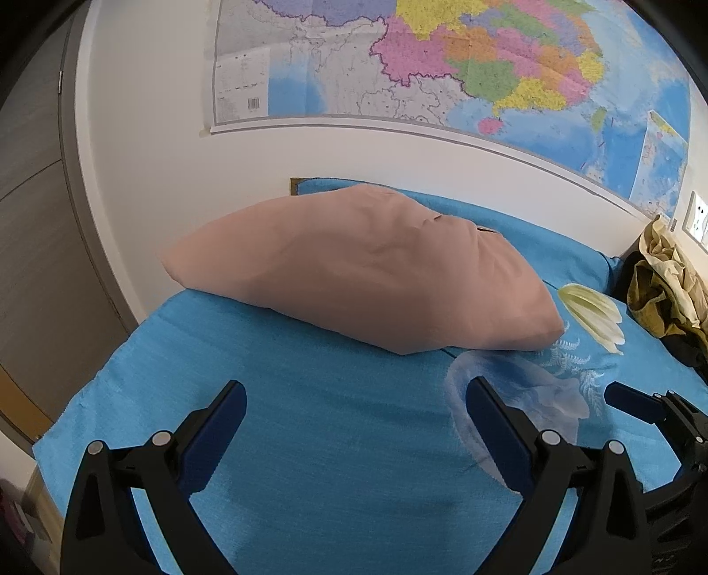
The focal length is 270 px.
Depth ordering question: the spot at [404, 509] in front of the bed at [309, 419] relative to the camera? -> Yep
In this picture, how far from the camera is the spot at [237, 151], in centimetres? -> 41.3 centimetres
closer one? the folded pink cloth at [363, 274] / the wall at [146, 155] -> The folded pink cloth
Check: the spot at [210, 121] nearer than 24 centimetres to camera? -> Nope
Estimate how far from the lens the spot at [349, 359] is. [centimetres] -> 20.0 centimetres
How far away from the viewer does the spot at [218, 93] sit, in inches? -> 13.3 inches
